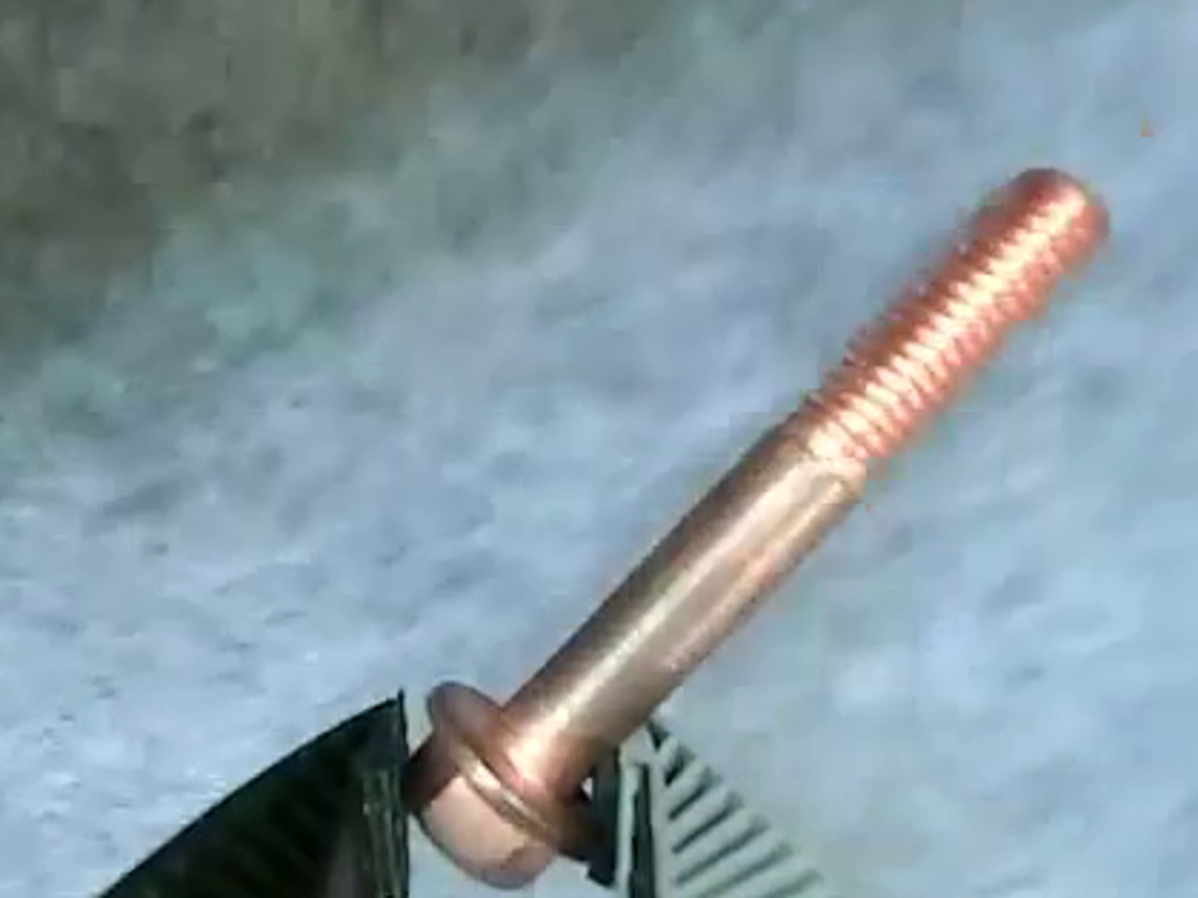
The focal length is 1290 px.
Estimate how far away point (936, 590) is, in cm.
13.0
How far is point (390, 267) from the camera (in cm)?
11.2
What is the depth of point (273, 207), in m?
0.109
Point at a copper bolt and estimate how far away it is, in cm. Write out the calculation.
Location: (727, 550)
Edges: (440, 846), (1020, 175)
Size in the image = sqrt((1020 - 440)^2 + (846 - 175)^2) = 887 px
True size ≈ 7.6 cm
Distance from the camera = focal length * true size / size in the image = 1290 * 7.6 / 887 = 11.1 cm
